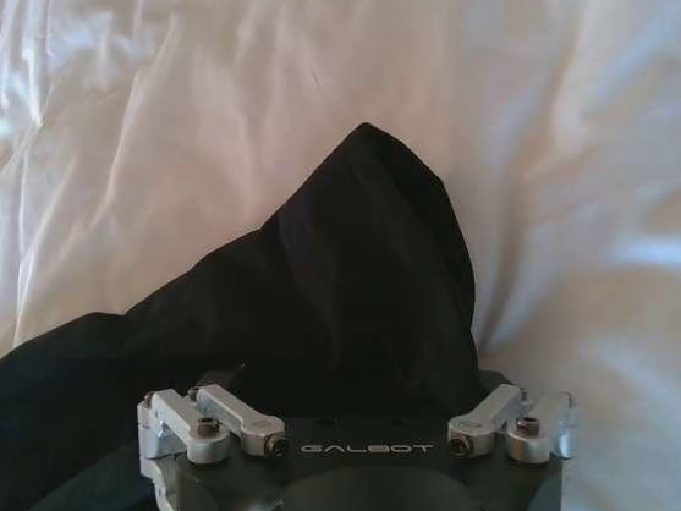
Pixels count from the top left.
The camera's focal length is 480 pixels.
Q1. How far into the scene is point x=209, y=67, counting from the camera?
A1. 32.5 centimeters

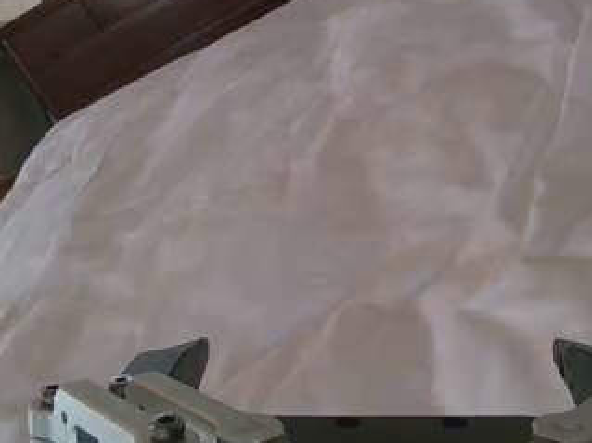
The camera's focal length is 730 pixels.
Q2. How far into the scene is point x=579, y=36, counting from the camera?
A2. 61.7 centimeters

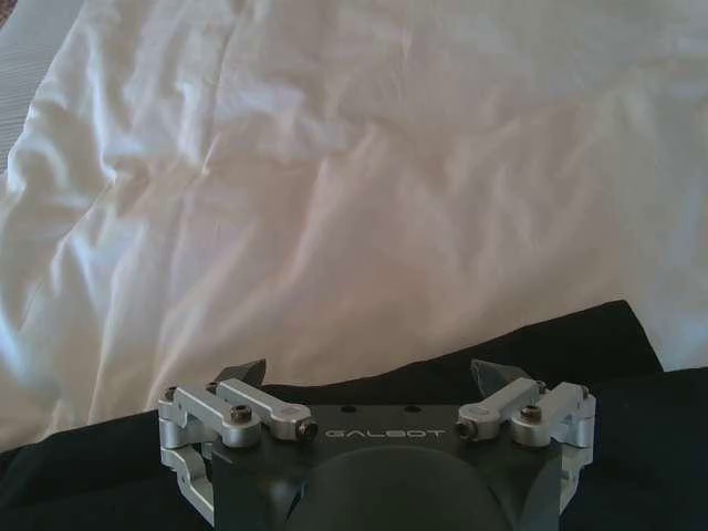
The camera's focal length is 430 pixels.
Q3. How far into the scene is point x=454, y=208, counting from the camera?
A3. 32.0 centimeters

